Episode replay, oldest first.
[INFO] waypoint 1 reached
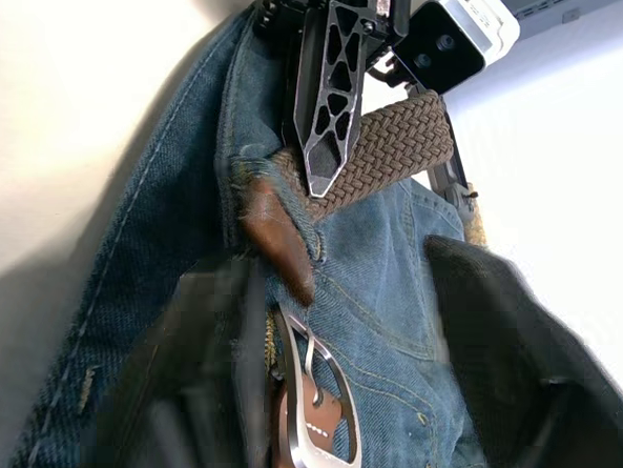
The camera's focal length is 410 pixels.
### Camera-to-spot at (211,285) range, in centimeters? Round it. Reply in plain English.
8 cm from the camera.

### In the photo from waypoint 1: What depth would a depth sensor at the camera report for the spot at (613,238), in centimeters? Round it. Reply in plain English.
About 65 cm.

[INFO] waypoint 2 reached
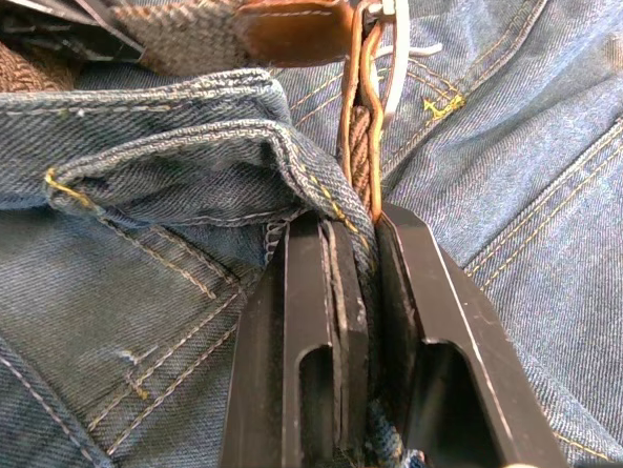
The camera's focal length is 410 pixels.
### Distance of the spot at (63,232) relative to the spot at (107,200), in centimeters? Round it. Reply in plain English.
Close to 3 cm.

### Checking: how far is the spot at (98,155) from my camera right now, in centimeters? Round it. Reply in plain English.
8 cm from the camera.

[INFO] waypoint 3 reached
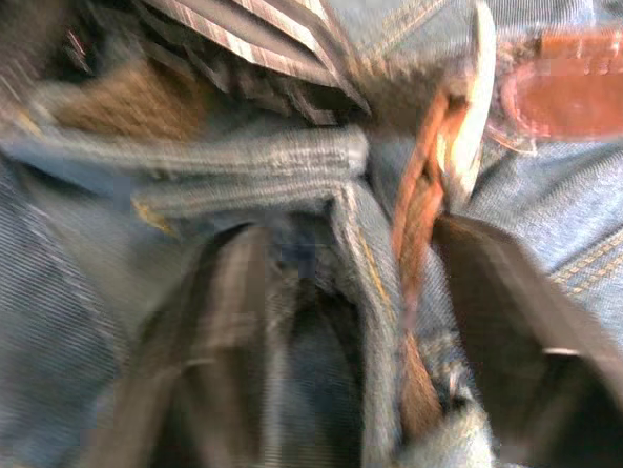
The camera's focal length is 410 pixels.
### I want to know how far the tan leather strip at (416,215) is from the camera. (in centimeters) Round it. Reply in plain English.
Around 9 cm.

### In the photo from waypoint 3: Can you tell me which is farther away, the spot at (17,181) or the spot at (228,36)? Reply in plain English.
The spot at (17,181) is deeper.

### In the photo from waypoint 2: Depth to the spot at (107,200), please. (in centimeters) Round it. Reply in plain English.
Roughly 9 cm.

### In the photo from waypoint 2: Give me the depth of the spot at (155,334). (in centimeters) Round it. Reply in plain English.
Estimated at 11 cm.

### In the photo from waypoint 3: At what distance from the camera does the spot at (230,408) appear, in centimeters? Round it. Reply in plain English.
About 7 cm from the camera.

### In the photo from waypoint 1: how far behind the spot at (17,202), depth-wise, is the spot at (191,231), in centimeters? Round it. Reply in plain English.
It's 3 cm deeper.

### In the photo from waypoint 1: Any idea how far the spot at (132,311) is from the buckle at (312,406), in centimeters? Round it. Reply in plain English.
approx 5 cm

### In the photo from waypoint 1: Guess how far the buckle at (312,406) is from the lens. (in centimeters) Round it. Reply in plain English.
It's 11 cm away.

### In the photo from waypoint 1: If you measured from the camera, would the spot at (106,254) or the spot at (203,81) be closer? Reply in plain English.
The spot at (106,254) is the nearer one.

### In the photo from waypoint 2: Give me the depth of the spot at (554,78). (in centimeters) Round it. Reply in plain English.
Its depth is about 19 cm.

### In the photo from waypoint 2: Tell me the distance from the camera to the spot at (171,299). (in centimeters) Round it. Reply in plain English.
The depth is 11 cm.

